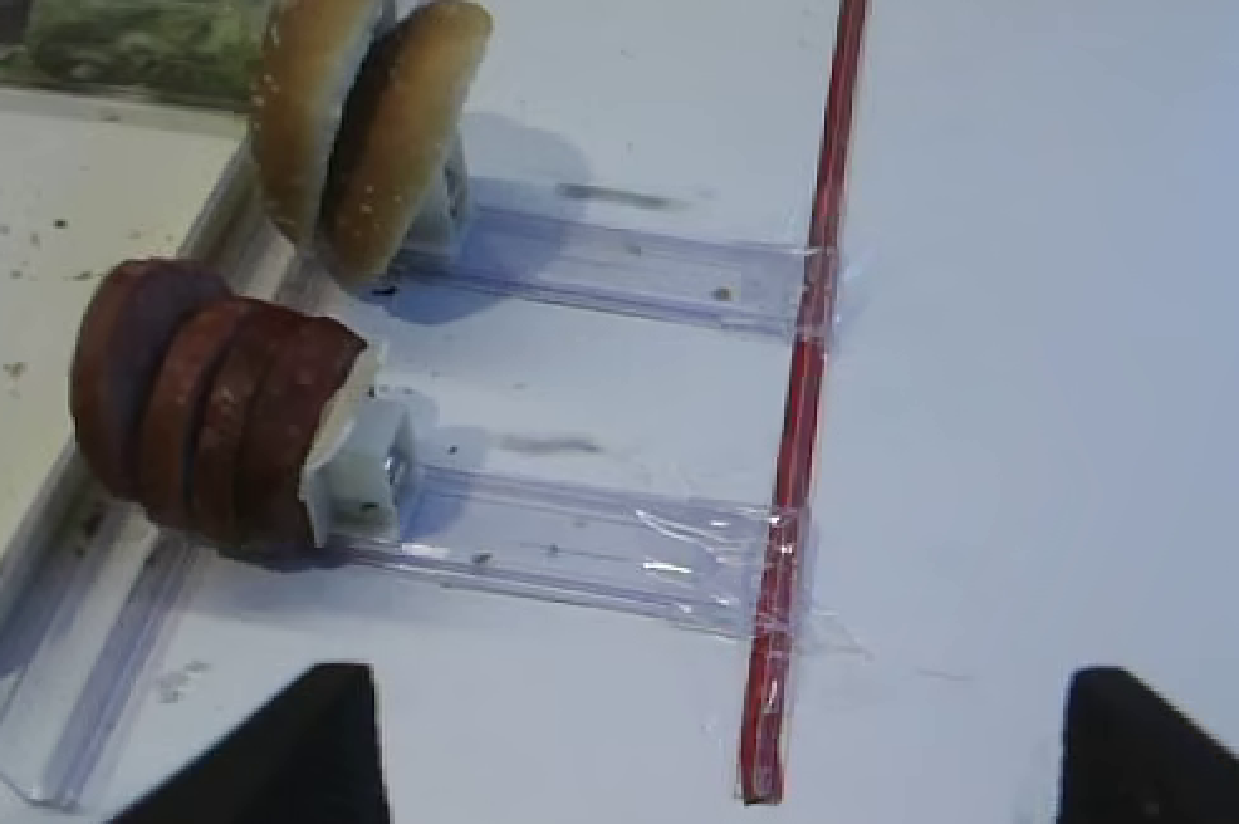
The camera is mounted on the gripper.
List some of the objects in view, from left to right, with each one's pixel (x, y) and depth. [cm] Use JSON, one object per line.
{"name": "brown sausage patty", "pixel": [126, 330], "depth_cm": 29.6}
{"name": "brown sausage patty", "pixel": [177, 405], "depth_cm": 29.9}
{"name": "brown sausage patty", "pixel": [234, 390], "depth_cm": 30.4}
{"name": "brown sausage patty", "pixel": [287, 413], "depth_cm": 30.7}
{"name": "sesame burger bun", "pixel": [400, 121], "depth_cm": 33.9}

